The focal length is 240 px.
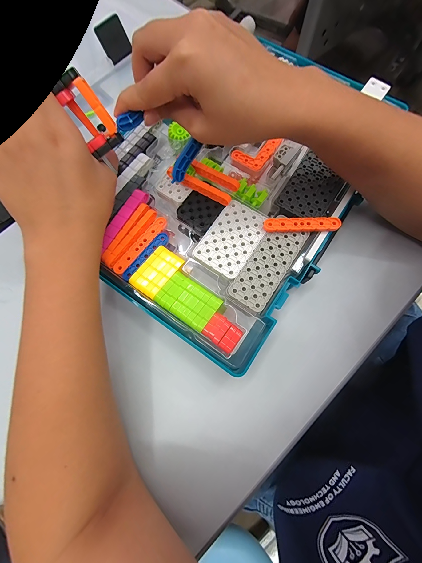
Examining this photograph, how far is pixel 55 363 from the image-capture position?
0.171 meters

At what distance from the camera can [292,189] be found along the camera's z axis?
26.1 cm

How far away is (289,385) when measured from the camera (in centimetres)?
24.3

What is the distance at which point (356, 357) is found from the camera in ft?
0.803

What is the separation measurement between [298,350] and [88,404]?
19.4 cm

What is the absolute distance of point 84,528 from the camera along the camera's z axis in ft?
0.525

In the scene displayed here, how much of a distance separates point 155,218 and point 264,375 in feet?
0.654

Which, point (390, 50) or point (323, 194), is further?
point (390, 50)

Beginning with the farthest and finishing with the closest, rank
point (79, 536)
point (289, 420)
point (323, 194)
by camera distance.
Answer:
point (323, 194), point (289, 420), point (79, 536)

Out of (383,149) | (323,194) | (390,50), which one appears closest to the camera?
(383,149)

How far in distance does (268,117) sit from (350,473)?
28.5 cm

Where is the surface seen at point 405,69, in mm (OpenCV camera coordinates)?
(875, -953, 1097)

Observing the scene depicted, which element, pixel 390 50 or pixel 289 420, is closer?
pixel 289 420

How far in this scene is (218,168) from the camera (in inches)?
10.91

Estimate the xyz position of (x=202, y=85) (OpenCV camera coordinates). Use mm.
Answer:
(-5, -125, 155)

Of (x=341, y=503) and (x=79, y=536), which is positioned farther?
(x=341, y=503)

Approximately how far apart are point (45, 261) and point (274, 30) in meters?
1.634

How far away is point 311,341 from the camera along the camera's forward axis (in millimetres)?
253

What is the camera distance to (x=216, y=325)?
226mm

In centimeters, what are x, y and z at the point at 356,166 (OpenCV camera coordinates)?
(12.5, -9.9, 21.0)

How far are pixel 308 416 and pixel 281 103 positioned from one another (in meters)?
0.262

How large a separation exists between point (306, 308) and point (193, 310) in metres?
0.124

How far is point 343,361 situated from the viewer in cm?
24.3
